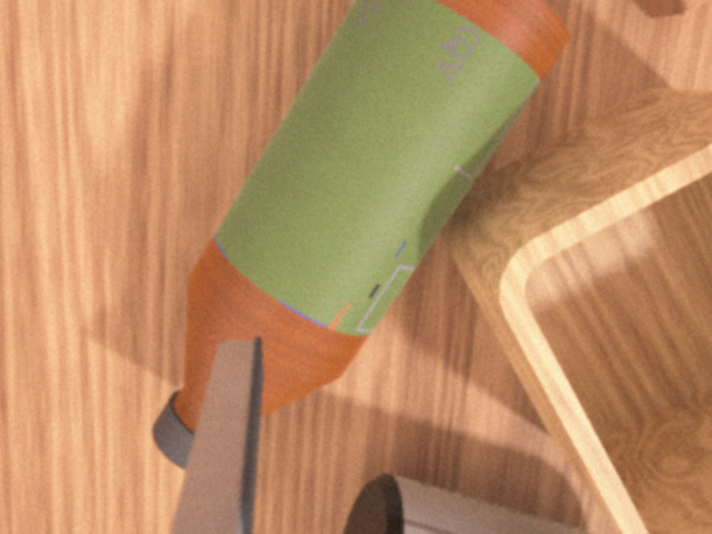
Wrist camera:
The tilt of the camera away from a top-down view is 17 deg.
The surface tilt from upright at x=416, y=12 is 60 deg.
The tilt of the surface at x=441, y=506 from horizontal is 89 deg.
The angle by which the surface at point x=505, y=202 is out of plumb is 0 deg.
